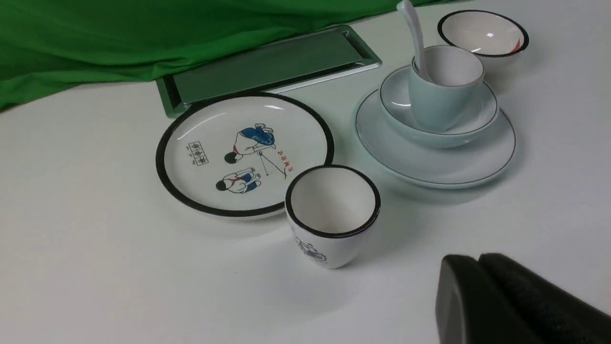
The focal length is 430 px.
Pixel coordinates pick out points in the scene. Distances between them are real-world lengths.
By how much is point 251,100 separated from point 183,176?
0.422 ft

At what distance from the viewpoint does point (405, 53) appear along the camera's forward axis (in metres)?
0.619

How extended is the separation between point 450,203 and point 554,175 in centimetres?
12.5

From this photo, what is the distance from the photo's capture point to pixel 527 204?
0.442 m

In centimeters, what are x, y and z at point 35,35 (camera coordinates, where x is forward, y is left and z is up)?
(51.8, 32.5, 17.0)

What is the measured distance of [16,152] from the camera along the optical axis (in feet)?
1.609

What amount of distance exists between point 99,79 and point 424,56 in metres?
0.409

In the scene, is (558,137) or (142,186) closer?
(142,186)

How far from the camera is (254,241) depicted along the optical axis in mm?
412

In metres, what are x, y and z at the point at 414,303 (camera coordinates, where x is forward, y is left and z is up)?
(0.370, -0.092, -0.108)

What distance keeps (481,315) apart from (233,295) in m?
0.312

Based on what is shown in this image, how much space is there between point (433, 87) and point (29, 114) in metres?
0.479

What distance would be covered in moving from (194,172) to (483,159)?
1.029 ft

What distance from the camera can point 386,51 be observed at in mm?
623

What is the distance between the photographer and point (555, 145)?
19.58 inches

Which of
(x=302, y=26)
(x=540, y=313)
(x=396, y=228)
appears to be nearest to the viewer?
(x=540, y=313)

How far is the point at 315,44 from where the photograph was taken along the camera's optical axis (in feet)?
2.057

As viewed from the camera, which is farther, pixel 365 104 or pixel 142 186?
pixel 365 104

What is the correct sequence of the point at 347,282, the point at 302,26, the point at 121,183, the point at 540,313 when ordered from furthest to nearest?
the point at 302,26 → the point at 121,183 → the point at 347,282 → the point at 540,313

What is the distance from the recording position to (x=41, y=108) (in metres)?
0.542

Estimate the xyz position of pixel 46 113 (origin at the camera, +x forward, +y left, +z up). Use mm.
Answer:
(534, 320, 78)

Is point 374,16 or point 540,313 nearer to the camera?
point 540,313

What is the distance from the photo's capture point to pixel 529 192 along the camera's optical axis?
0.453 meters
